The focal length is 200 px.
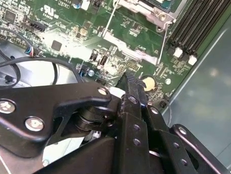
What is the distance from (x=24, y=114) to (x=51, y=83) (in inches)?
8.68

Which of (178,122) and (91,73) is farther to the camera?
(91,73)

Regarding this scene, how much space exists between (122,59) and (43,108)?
18.5 centimetres

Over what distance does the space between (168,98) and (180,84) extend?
2.5cm

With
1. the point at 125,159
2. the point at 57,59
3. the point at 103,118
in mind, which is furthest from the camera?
the point at 57,59

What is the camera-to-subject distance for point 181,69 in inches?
10.26

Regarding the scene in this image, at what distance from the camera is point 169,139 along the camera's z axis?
96mm

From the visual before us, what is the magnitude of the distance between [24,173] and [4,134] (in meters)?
0.014

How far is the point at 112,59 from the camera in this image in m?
0.255

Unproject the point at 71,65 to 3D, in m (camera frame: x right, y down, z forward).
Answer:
(-0.053, -0.025, 0.244)

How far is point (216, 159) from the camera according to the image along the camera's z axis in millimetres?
105

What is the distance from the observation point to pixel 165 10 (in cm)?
22.6

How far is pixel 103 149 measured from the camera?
0.077m

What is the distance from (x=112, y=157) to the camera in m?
0.074

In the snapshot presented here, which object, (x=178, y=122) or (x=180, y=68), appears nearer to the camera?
(x=178, y=122)

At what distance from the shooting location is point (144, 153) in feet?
0.252

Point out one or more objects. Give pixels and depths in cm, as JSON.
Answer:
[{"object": "cpu cover", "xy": [144, 3], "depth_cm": 22.2}]

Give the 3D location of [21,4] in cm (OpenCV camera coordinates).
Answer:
(-10.5, -9.1, 22.8)
